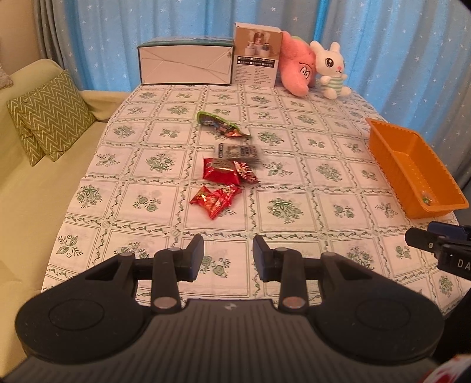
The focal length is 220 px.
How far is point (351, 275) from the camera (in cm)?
7.6
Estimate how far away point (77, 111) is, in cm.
90.1
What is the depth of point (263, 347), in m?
0.04
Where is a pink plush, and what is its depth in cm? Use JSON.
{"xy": [296, 64], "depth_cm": 56.7}
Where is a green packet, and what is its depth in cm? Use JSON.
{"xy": [226, 128], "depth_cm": 40.6}
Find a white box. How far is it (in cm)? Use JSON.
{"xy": [167, 60], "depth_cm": 52.9}
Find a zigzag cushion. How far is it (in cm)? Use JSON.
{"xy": [58, 116], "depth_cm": 79.3}
